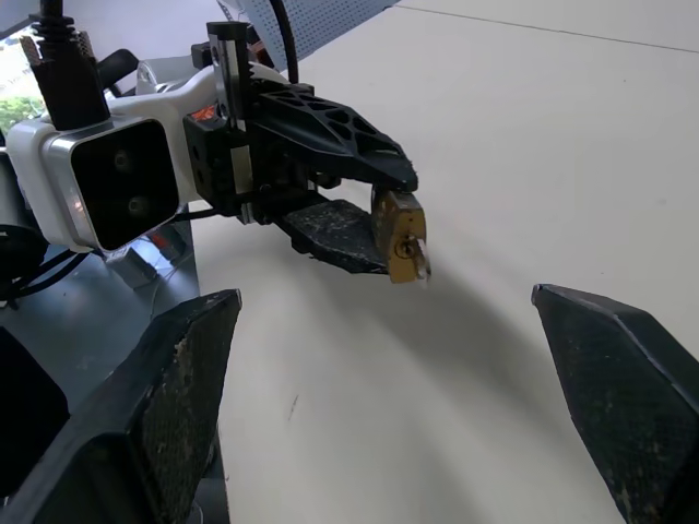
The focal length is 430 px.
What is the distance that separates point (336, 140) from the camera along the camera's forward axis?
5.20 inches

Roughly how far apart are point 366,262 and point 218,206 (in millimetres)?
73

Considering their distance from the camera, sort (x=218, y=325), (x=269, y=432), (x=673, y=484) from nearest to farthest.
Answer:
(x=673, y=484)
(x=218, y=325)
(x=269, y=432)

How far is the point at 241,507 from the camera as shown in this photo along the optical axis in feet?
0.602

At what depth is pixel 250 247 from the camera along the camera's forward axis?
32.4 centimetres

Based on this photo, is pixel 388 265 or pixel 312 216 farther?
pixel 312 216

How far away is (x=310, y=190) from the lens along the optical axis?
7.38 inches

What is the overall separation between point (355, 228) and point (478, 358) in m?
0.084

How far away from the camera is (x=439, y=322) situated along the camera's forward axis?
8.22 inches

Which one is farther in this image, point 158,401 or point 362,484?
point 362,484

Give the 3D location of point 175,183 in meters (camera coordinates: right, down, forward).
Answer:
(-0.065, -0.030, 0.165)

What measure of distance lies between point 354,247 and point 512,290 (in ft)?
0.320

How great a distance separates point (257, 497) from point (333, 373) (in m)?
0.064

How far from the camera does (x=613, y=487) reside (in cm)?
7.2

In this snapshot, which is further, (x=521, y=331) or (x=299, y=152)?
(x=521, y=331)

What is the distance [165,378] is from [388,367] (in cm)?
15.1

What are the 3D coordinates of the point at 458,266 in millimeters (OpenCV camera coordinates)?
(61, 3, 227)

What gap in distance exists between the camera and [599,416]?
0.247 ft

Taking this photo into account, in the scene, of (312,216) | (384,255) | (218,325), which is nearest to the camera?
(218,325)

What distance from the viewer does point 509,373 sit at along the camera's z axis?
17.7 cm

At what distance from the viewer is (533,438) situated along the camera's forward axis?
0.156 metres

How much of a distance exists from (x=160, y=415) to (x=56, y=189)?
11.1 cm

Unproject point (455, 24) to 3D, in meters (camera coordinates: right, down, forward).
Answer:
(0.124, -0.263, 0.470)
